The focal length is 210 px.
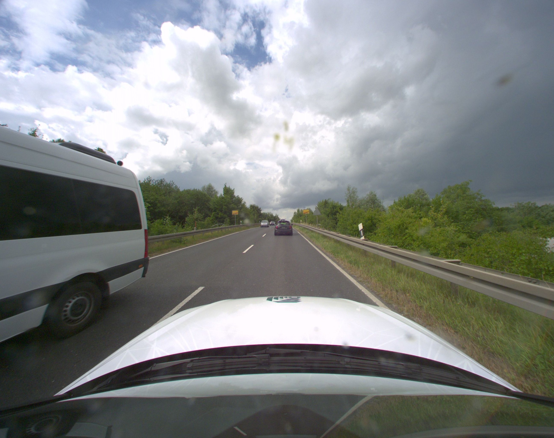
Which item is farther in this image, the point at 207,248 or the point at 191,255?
the point at 207,248

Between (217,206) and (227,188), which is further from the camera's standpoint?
(227,188)

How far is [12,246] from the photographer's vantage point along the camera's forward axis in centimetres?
216

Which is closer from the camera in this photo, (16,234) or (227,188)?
(16,234)

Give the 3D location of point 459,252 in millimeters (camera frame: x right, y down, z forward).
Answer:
(5545, 1053, 6432)

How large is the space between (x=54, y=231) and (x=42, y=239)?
17cm

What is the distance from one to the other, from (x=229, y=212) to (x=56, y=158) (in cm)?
3716

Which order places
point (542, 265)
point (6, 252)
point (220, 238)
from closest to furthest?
point (6, 252) < point (542, 265) < point (220, 238)

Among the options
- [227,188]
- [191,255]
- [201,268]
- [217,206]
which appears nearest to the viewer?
[201,268]

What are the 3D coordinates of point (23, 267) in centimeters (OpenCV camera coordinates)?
(-278, 53, 224)

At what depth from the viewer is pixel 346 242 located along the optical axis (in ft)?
28.5

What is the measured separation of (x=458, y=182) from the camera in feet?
98.4

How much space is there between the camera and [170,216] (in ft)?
17.2

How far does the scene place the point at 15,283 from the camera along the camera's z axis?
85.0 inches

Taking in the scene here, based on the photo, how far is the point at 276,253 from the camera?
30.7ft

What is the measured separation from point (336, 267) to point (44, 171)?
6.37 m

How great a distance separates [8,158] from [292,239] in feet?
45.4

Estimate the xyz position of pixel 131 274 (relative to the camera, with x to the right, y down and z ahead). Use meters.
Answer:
(-2.75, 1.04, 3.82)

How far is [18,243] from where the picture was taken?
2209 millimetres

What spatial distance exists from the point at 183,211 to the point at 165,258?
38389 millimetres

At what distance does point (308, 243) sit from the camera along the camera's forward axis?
502 inches

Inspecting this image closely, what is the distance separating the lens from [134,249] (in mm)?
3891

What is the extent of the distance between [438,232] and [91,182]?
10.9 m
